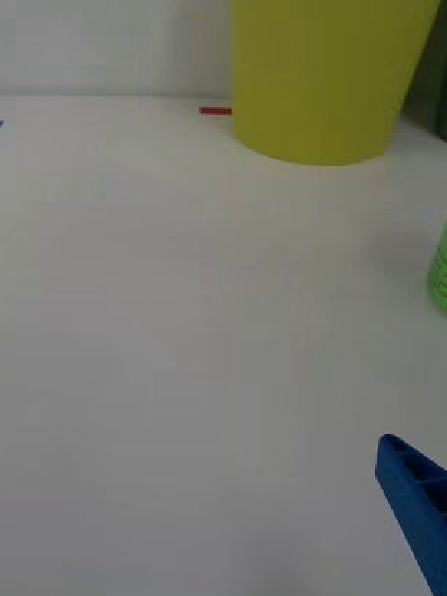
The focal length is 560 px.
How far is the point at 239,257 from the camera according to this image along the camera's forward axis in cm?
40.6

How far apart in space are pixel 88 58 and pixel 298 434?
20.01 inches

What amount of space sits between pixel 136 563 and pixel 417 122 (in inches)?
21.89

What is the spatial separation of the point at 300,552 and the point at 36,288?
23.0 centimetres

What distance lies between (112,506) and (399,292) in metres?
0.235

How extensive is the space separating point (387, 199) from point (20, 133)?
1.181 ft

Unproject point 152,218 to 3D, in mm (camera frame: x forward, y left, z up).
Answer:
(442, 56, 63)

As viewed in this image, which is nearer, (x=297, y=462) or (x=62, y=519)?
(x=62, y=519)

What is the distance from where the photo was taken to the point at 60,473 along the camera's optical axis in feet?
0.855

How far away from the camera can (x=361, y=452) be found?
0.282 m

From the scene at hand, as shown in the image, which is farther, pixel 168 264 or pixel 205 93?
pixel 205 93

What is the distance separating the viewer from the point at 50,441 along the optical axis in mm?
274

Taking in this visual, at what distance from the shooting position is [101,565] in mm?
229

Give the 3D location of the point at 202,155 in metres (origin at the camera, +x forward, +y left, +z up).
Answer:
(0.533, 0.020, 0.135)

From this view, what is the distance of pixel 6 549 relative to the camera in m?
0.231

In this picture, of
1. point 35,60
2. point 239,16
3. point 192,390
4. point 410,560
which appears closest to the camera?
point 410,560

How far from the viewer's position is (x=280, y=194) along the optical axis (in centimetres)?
48.3

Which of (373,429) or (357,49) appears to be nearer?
(373,429)

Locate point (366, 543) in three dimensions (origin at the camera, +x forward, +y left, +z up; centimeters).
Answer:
(24.5, -6.0, -10.5)

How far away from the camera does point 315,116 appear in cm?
49.8

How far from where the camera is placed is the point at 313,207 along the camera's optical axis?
0.470 m

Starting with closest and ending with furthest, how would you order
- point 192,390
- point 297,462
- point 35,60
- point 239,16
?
point 297,462, point 192,390, point 239,16, point 35,60

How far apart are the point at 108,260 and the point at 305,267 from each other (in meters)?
0.139
